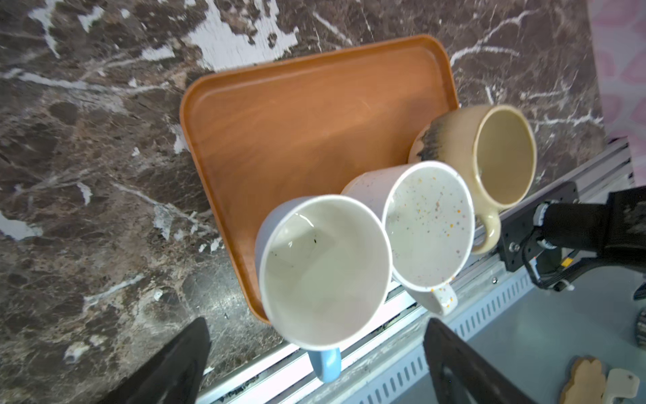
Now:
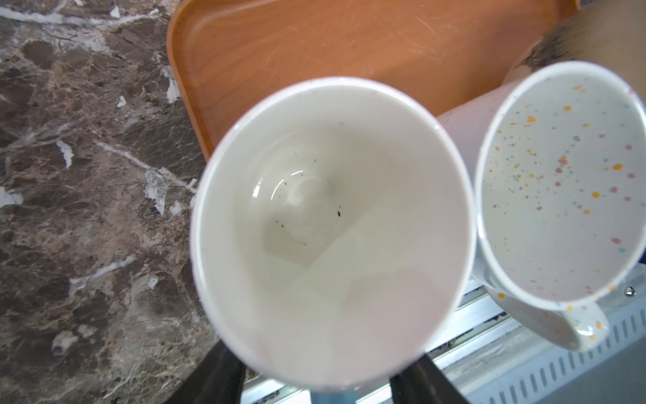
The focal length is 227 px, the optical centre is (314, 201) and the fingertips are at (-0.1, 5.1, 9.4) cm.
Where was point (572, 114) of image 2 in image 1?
[437, 181]
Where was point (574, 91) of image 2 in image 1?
[435, 172]
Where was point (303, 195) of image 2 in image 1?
[290, 231]
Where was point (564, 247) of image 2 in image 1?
[437, 255]
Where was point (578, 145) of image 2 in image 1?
[442, 197]
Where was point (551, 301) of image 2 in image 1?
[423, 287]
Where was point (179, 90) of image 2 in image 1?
[187, 145]
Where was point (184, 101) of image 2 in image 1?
[191, 153]
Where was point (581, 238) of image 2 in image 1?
[445, 250]
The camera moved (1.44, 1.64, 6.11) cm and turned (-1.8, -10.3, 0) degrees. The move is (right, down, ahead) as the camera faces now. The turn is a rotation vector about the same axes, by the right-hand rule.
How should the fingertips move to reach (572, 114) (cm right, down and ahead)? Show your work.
Match in image 1: (437, 181)
Lens distortion: small
With the camera's turn undone = (437, 181) rotated by (1.8, 10.3, 0) degrees = (497, 171)
Shift in x = 497 - 572 = -75 px
Pixels from centre = 497 - 314 = 183 px
Depth = (focal length * move right - pixels from centre * move ahead) / shift = (227 * 1.44 - 183 * 6.11) / (-75) = (326.88 - 1118.13) / (-75) = -791.25 / (-75) = 10.6 cm
Right of the camera ≈ 12.1 cm
Down from the camera ≈ -3.8 cm
From the fingertips = (right, down, depth) - fingertips = (12.1, -3.8, 10.6) - (-0.1, 5.1, 9.4) = (12.2, -8.9, 1.2) cm
If I closed now, would that point be between the fingertips? no
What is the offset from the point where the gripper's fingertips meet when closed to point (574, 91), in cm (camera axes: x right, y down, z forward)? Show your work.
Match in image 1: (435, 172)
Lens distortion: small
With the camera's turn undone = (435, 172) rotated by (1.8, 10.3, 0) degrees = (494, 161)
Shift in x = 494 - 574 = -80 px
Pixels from centre = 494 - 314 = 180 px
Depth = (focal length * move right - pixels from centre * move ahead) / shift = (227 * 1.44 - 180 * 6.11) / (-80) = (326.88 - 1099.8) / (-80) = -772.92 / (-80) = 9.7 cm
Right of the camera ≈ 11.1 cm
Down from the camera ≈ -4.4 cm
From the fingertips = (right, down, depth) - fingertips = (11.1, -4.4, 9.7) - (-0.1, 5.1, 9.4) = (11.2, -9.5, 0.3) cm
If I closed now, would that point be between the fingertips? no
